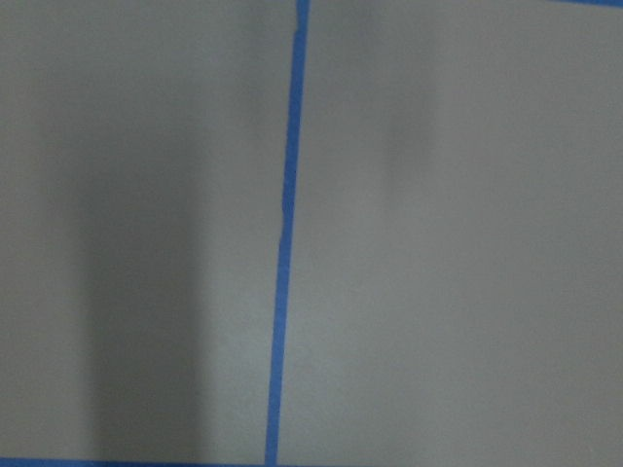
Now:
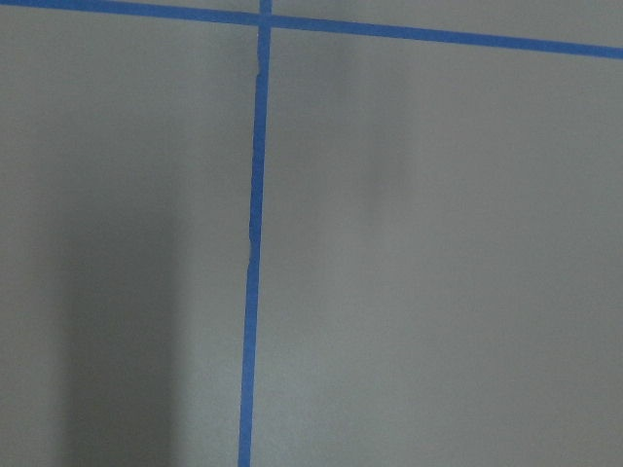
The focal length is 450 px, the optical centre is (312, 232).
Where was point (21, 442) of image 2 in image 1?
[54, 407]
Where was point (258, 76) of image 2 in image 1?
[296, 32]
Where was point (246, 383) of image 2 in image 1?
[278, 357]
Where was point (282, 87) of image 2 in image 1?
[322, 44]
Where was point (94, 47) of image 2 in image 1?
out of view
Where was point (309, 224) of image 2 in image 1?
[346, 196]
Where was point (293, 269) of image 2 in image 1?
[328, 243]
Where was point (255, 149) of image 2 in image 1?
[291, 113]
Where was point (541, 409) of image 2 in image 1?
[580, 393]
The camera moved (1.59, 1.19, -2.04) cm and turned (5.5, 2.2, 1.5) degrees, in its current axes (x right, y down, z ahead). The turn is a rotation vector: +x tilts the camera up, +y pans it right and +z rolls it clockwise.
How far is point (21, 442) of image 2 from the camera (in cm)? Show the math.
In image 1: (54, 407)
Lens distortion: small
With the camera's turn undone = (54, 407) rotated by (-5.5, -2.2, -1.5) degrees = (24, 471)
Parallax in y = 471 − 442 = 29 px
Pixels from centre = 471 − 232 = 239 px
Depth = (focal length × move down − pixels from centre × move ahead) ÷ parallax = (450 × 1.19 − 239 × (-2.04)) ÷ 29 = (535.5 − (-487.56)) ÷ 29 = 1023.06 ÷ 29 = 35.3 cm
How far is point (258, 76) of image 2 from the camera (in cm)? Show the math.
In image 1: (296, 32)
Lens distortion: small
With the camera's turn undone = (296, 32) rotated by (-5.5, -2.2, -1.5) degrees = (275, 82)
Parallax in x = 275 − 258 = 17 px
Pixels from centre = 275 − 312 = -37 px
Depth = (focal length × move right − pixels from centre × move ahead) ÷ parallax = (450 × 1.59 − (-37) × (-2.04)) ÷ 17 = (715.5 − 75.48) ÷ 17 = 640.02 ÷ 17 = 37.6 cm
